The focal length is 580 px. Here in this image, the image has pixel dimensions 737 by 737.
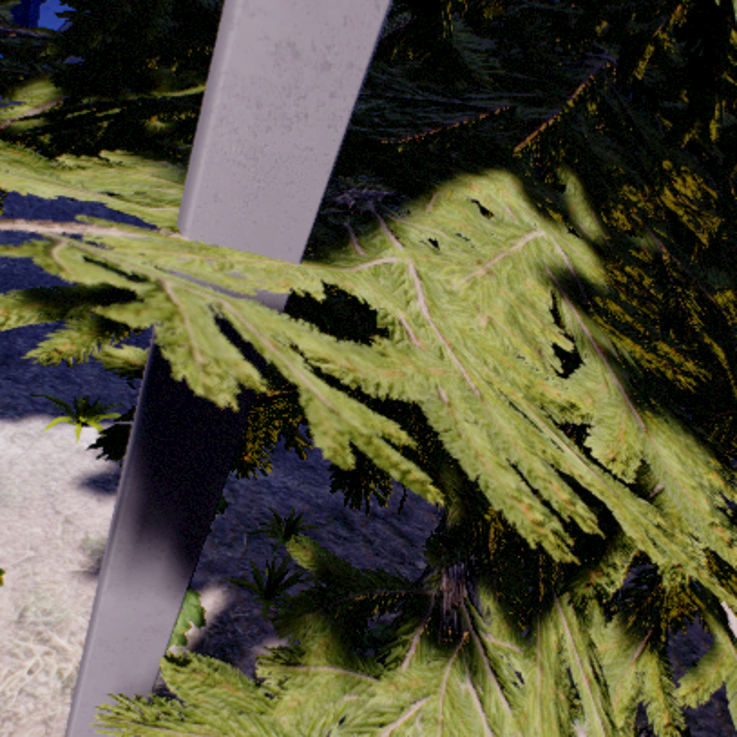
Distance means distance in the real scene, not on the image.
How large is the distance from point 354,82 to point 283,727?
1432 mm

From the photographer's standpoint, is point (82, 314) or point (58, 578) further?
point (58, 578)

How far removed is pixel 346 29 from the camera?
32.3 inches

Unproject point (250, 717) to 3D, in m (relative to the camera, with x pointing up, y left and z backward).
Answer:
(-0.88, 0.29, -1.40)

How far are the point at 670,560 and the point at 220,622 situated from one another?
7.57 feet

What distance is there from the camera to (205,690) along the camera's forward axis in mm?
1401

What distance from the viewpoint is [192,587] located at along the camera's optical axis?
3.16 m

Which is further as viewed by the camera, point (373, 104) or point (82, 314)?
point (373, 104)

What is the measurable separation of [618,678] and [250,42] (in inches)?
98.4

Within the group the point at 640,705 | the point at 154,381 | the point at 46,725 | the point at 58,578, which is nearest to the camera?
the point at 154,381

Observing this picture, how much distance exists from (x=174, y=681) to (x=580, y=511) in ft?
3.86

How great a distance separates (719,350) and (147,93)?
2639mm

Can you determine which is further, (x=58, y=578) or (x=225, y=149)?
(x=58, y=578)

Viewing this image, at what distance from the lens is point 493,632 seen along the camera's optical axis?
1.82 metres

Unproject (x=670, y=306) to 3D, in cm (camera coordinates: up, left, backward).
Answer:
(21, -109, -201)

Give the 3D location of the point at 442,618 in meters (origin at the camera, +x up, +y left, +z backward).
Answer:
(-0.82, -0.24, -1.78)

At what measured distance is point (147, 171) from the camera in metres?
1.40

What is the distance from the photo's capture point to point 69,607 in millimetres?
2837

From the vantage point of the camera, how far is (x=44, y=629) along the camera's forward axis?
271 centimetres

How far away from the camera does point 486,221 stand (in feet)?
5.21

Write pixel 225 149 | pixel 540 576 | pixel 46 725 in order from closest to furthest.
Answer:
pixel 225 149, pixel 540 576, pixel 46 725

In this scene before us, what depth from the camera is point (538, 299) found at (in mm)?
1409

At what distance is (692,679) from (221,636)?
230 centimetres
